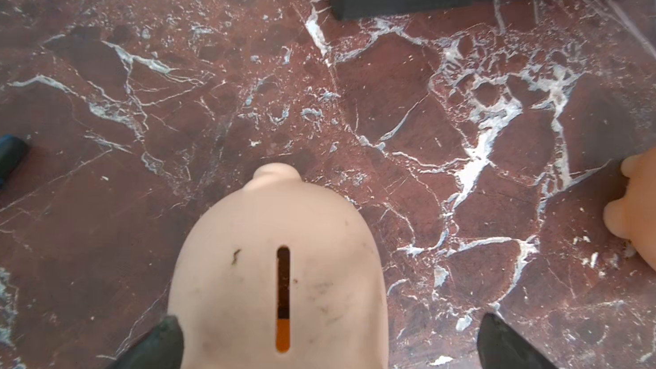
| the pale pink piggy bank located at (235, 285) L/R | Left |
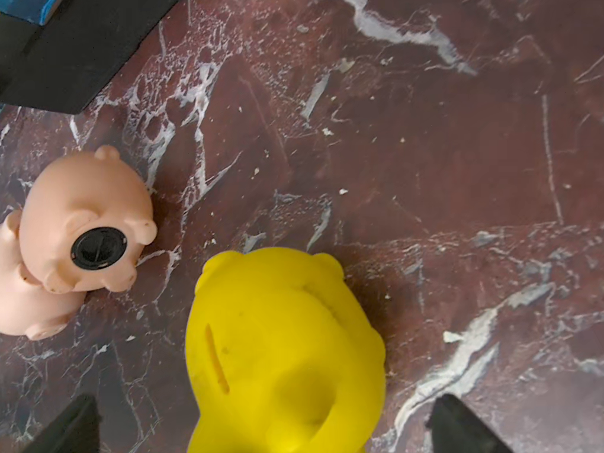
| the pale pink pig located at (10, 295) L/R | Left |
